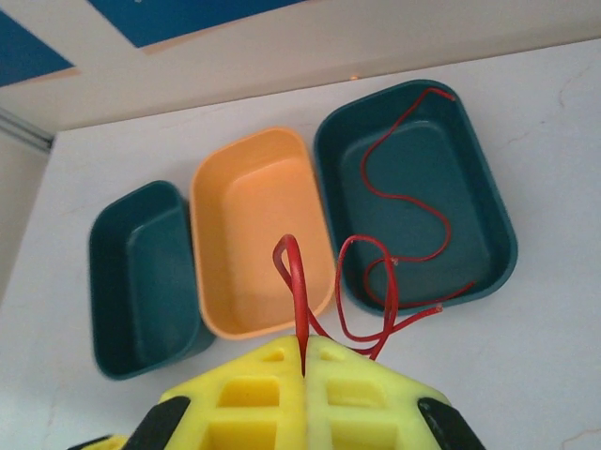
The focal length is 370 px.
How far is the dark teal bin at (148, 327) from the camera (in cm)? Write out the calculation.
Real size ~ 23.9 cm
Edge pixels: (122, 198), (158, 366)
Size in pixels = sqrt((158 - 122)**2 + (366 - 198)**2) = 172 px
Depth = focal length * real size / size in pixels = 370 * 23.9 / 172 = 51.4 cm
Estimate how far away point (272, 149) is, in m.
0.49
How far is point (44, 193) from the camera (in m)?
0.70
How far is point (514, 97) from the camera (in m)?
0.42
